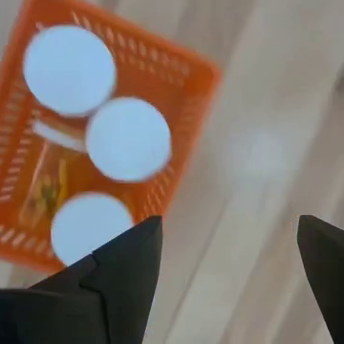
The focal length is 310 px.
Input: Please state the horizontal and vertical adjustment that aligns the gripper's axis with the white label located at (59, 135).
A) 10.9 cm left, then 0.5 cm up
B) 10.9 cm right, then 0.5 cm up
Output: A
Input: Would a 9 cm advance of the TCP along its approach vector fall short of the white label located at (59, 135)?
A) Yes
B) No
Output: A
